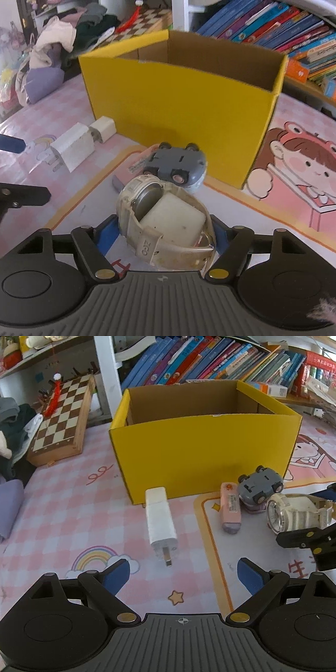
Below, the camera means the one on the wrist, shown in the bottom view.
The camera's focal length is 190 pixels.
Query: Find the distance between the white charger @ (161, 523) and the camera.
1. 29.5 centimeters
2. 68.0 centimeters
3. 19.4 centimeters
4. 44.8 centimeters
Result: 3
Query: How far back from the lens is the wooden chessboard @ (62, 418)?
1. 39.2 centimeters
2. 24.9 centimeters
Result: 1
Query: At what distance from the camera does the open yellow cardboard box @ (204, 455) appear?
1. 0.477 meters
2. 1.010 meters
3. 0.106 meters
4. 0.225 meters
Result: 4
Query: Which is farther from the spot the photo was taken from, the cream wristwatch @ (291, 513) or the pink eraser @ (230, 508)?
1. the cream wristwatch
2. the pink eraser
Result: 2
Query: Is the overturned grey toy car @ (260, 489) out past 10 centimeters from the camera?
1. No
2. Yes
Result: 2
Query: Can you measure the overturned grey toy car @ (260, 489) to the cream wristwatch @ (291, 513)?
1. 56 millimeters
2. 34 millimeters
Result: 1
